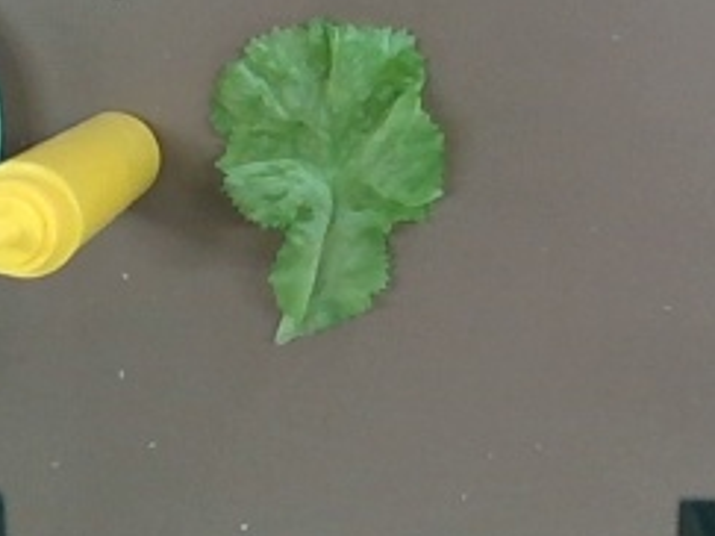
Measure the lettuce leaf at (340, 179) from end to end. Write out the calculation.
Actual size: about 14.4 cm
Opposite edges: (297, 27), (374, 296)
Size in the image = sqrt((374 - 297)^2 + (296 - 27)^2) = 280 px
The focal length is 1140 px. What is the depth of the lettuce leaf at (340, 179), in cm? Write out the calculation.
Distance from the camera = focal length * actual size / size in the image = 1140 * 14.4 / 280 = 58.6 cm
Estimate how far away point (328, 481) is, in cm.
61.6
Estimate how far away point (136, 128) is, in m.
0.58
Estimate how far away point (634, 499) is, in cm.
61.3
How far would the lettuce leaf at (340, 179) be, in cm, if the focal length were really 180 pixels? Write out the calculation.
Distance from the camera = focal length * actual size / size in the image = 180 * 14.4 / 280 = 9.3 cm
